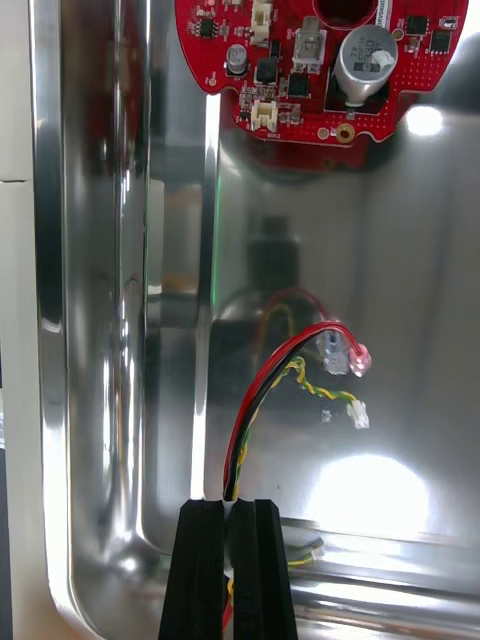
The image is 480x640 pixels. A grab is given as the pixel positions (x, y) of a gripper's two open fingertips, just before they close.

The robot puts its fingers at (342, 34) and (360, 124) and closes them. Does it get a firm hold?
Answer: Yes

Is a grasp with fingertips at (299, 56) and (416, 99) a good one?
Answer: Yes

